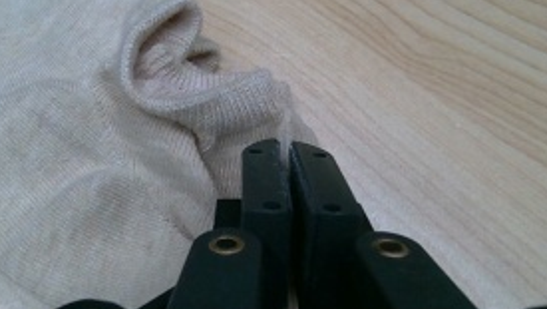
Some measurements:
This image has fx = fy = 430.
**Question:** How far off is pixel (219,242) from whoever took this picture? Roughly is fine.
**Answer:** 3 inches

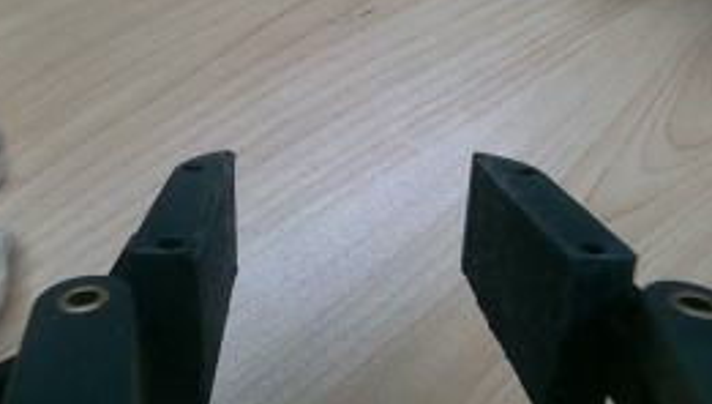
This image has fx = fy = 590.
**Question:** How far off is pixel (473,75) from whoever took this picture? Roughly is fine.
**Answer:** 8 inches

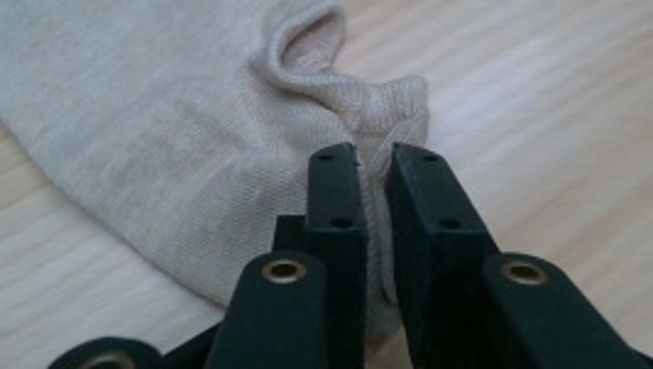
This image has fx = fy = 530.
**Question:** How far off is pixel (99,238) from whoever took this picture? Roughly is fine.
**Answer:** 4 inches

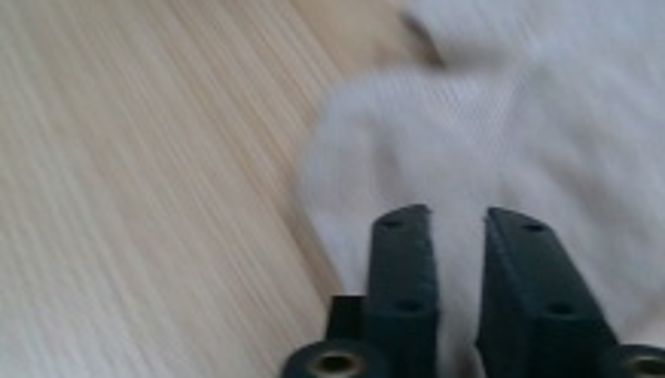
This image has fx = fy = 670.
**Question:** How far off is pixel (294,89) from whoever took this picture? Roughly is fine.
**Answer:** 6 inches

